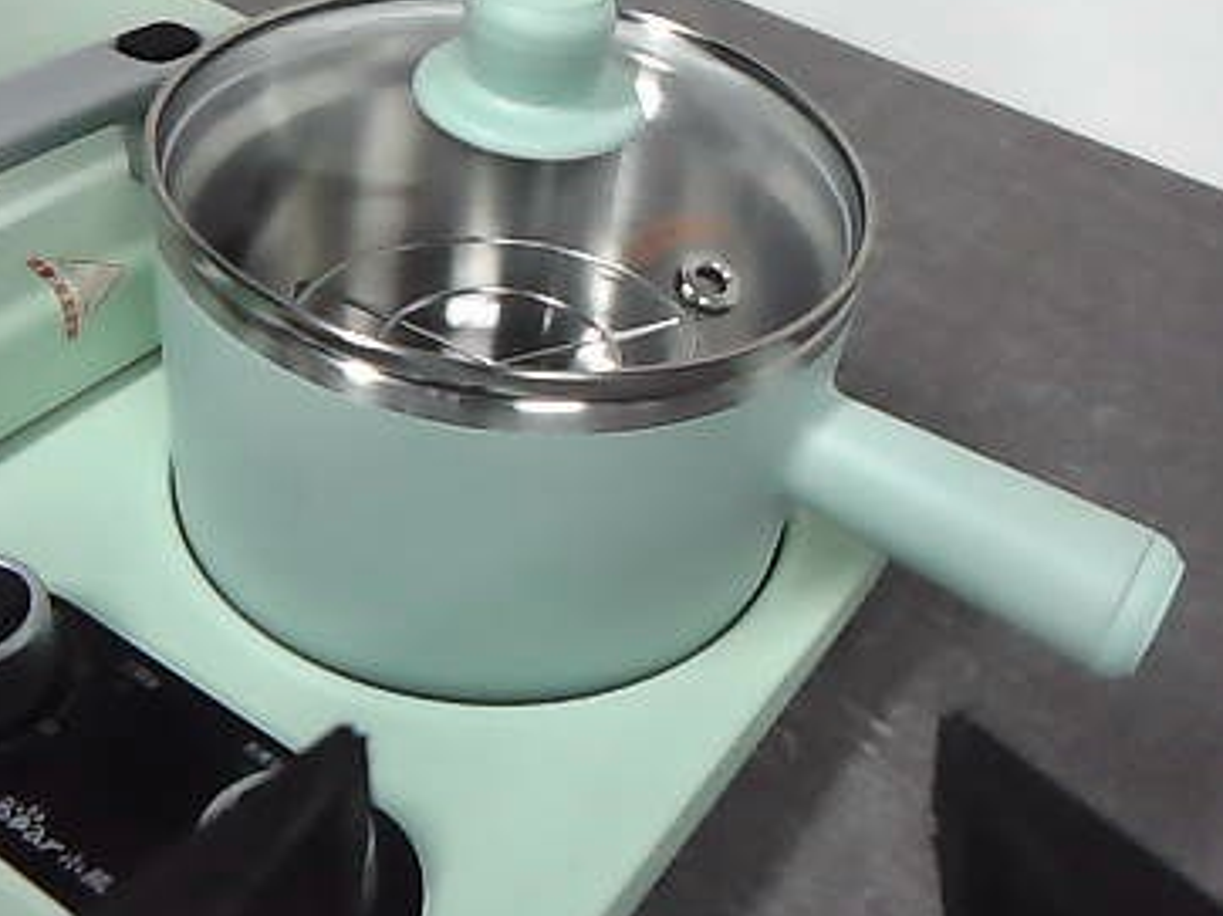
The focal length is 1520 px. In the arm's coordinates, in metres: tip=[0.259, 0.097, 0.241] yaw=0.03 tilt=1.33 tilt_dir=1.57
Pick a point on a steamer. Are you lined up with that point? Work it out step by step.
Steamer: pixel (457, 518)
Spot straight below the gripper: below the image
Error right in the image ≈ -0.027 m
Error up in the image ≈ 0.145 m
Image right, in the arm's axes = (cos(yaw), sin(yaw)) = (cos(0.03), sin(0.03)) = (1.000, 0.030)
Image up, in the arm's axes = (-sin(yaw), cos(yaw)) = (-0.030, 1.000)
Move = error right × image right + error up × image up = -0.027 × (1.000, 0.030) + 0.145 × (-0.030, 1.000) = (-0.031, 0.144) m
Target = tip + move = (0.259, 0.097) + (-0.031, 0.144) = (0.228, 0.241) m
Distance to move = √((-0.031)² + 0.144²) = 0.147 m
Lined up (within 0.02 m)? 0.147 ≥ 0.02, so no
